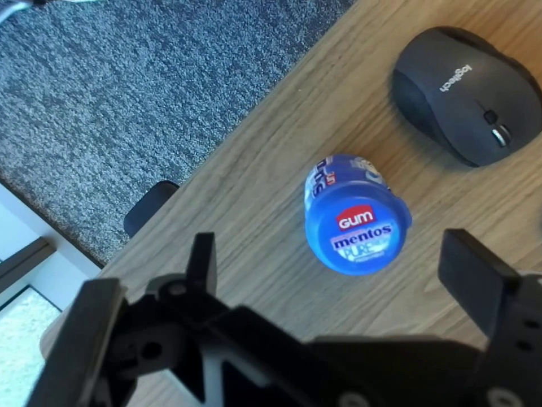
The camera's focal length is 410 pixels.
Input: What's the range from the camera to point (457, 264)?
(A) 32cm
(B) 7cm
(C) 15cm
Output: (C)
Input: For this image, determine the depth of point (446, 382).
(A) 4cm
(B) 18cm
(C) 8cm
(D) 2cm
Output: (C)
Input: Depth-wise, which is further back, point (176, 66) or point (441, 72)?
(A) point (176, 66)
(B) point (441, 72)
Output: (A)
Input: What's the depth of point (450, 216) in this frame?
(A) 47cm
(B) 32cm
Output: (B)
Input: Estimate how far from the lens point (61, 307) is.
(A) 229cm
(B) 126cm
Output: (B)
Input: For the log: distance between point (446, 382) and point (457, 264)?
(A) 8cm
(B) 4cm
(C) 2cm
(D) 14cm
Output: (A)
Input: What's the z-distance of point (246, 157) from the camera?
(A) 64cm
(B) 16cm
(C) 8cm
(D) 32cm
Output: (D)
